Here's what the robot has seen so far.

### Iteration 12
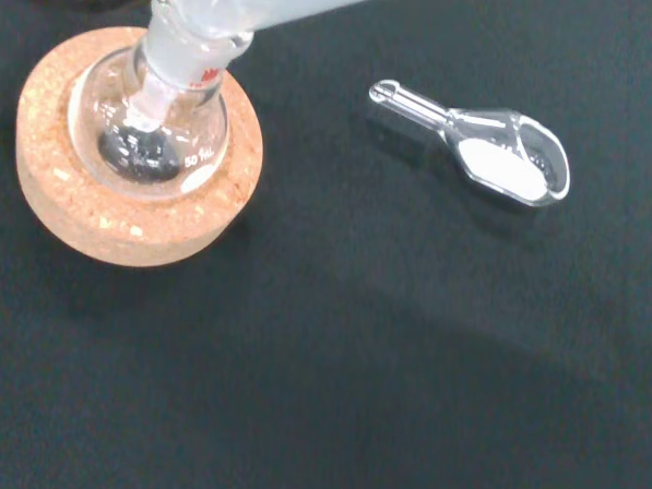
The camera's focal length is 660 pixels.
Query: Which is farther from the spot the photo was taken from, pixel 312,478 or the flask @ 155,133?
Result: pixel 312,478
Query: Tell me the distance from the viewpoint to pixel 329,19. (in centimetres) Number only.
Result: 30.9

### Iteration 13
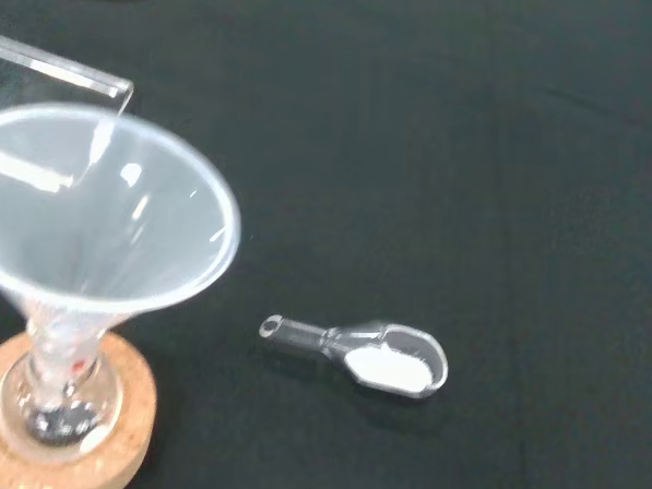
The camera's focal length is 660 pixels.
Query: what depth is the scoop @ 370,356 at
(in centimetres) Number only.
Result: 36.9
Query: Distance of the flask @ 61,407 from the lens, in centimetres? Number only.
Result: 27.3
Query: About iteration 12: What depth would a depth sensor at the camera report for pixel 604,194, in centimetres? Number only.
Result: 35.2
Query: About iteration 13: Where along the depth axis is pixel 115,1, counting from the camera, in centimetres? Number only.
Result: 50.8
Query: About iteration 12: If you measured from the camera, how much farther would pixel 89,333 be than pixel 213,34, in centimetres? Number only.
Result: 5.9
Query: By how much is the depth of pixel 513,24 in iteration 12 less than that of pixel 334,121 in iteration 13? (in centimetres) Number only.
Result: 13.7
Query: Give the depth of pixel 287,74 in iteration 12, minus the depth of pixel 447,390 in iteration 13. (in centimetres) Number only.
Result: -9.8
